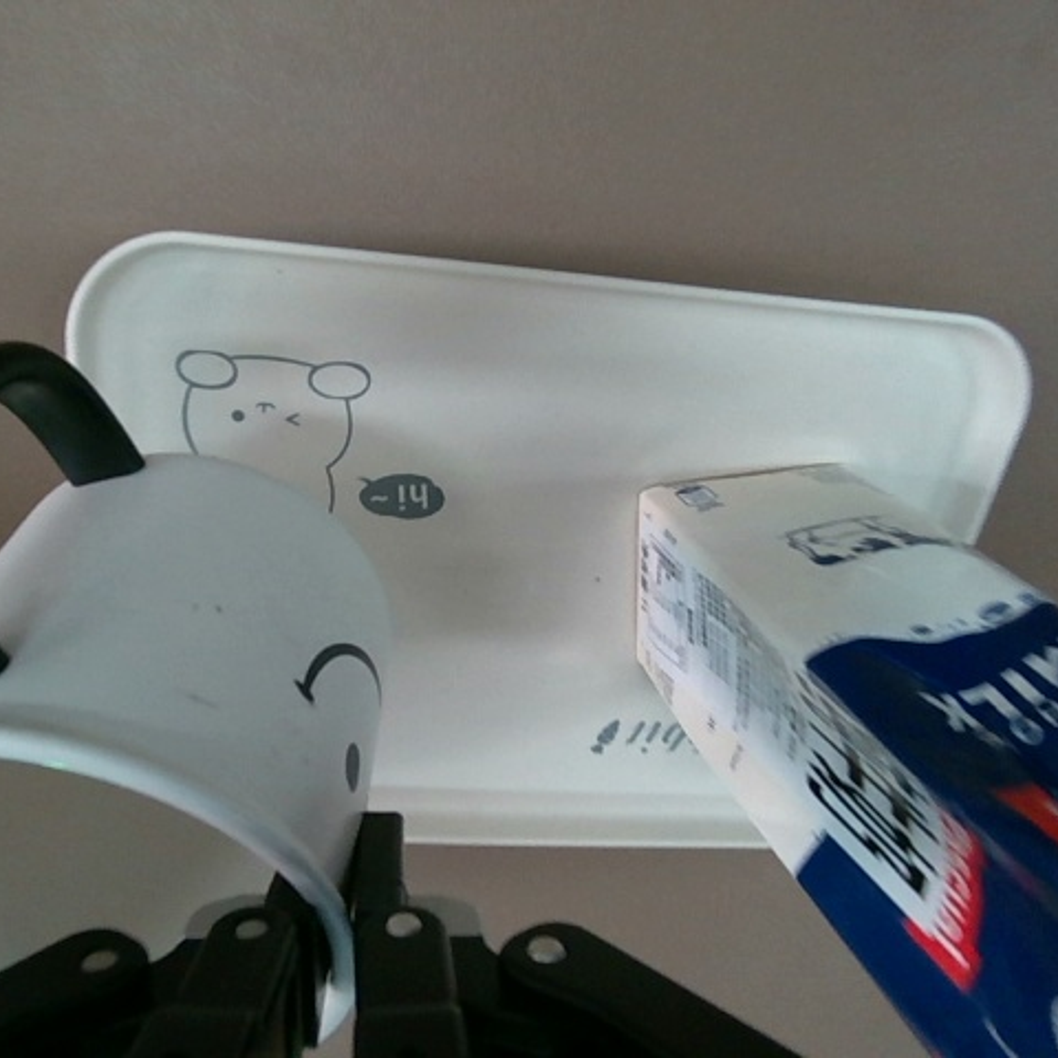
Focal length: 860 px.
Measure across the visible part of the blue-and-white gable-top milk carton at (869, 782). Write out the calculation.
Actual size ~ 13.8 cm
Edges: (869, 486), (869, 970)
Size in the image = 970 - 486 = 484 px
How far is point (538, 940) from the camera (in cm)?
11.0
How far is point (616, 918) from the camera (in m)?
0.38
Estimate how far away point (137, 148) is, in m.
0.24
